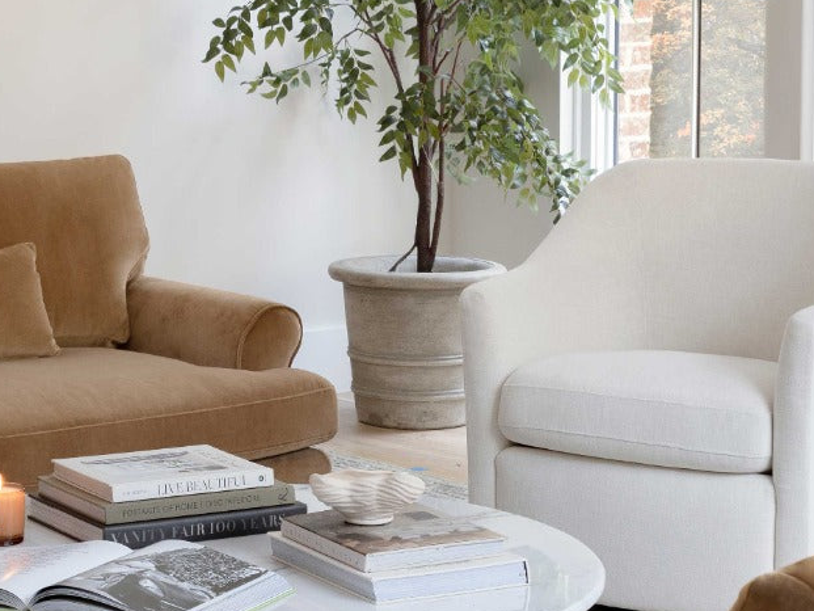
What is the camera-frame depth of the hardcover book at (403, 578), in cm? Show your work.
Edge pixels: (279, 560), (528, 578)
Real size across the view ≈ 36.0 cm
Apparent size = √((528 − 279)² + (578 − 560)²) = 250 px
Focal length ≈ 2200 px
Depth = focal length × real size / apparent size = 2200 × 36.0 / 250 = 316.8 cm
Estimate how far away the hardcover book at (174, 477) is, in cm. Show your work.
Edge pixels: (64, 483), (258, 464)
Real size across the view ≈ 31.6 cm
Apparent size = √((258 − 64)² + (483 − 464)²) = 195 px
Depth = focal length × real size / apparent size = 2200 × 31.6 / 195 = 356.5 cm
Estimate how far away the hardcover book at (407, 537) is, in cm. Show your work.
Edge pixels: (282, 537), (504, 537)
Real size across the view ≈ 32.4 cm
Apparent size = 504 − 282 = 222 px
Depth = focal length × real size / apparent size = 2200 × 32.4 / 222 = 321.1 cm
